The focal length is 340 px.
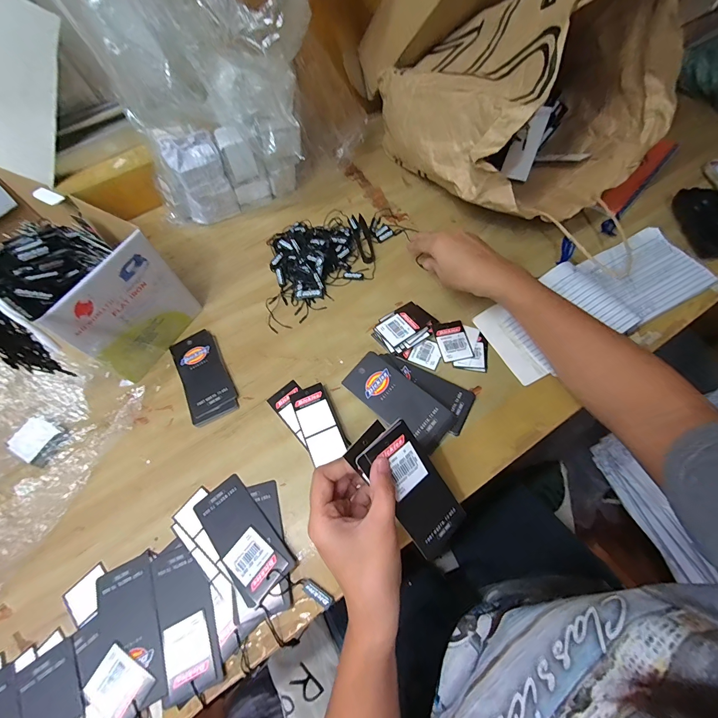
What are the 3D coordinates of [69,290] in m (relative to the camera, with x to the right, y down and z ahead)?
(-0.261, -0.062, 0.306)

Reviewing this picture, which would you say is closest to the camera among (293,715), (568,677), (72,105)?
(568,677)

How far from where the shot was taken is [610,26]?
379mm

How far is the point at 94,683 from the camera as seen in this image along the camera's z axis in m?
0.276

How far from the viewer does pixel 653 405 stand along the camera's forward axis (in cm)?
29.4

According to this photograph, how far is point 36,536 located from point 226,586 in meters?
0.207

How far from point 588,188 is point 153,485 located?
62.2 centimetres

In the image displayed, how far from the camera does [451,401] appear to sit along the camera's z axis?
1.185ft

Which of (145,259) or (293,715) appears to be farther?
(293,715)

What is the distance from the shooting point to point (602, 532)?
100.5 centimetres

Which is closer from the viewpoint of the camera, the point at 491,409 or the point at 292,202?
the point at 491,409

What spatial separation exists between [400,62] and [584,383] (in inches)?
20.38

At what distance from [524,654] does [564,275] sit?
0.363 meters

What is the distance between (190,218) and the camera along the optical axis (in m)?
0.519

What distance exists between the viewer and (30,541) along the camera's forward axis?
33.3cm

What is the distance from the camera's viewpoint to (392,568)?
0.726 feet

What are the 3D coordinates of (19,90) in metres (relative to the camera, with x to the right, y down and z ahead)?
(-0.422, -0.334, 0.422)

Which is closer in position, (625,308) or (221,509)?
(221,509)

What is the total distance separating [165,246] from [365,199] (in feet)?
1.030

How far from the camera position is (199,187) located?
46.5 centimetres

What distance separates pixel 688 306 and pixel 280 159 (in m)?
0.555

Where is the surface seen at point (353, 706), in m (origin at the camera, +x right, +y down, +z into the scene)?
(-0.004, 0.235, 0.231)

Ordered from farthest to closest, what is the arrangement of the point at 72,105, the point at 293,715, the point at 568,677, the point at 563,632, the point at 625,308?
the point at 72,105 → the point at 293,715 → the point at 625,308 → the point at 563,632 → the point at 568,677
